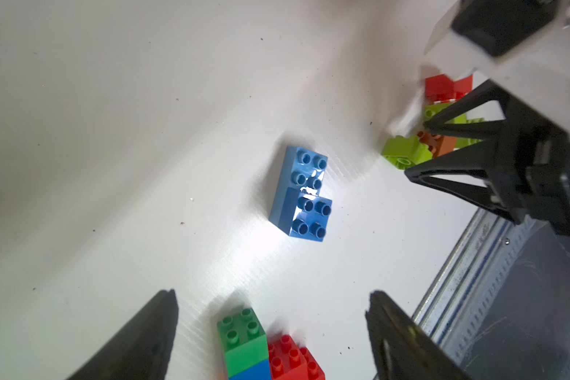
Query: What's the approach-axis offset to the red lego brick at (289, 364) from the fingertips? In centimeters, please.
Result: 4.7
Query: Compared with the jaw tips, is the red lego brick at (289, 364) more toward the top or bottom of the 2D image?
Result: bottom
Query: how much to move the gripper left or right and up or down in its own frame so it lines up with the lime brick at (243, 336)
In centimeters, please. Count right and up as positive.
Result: -2.2, -10.1
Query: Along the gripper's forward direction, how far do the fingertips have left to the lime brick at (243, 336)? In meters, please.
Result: 0.046
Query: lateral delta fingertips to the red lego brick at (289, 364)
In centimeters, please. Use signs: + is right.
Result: 1.4
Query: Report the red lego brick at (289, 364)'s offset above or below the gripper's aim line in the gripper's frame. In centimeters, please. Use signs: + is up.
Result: -13.9
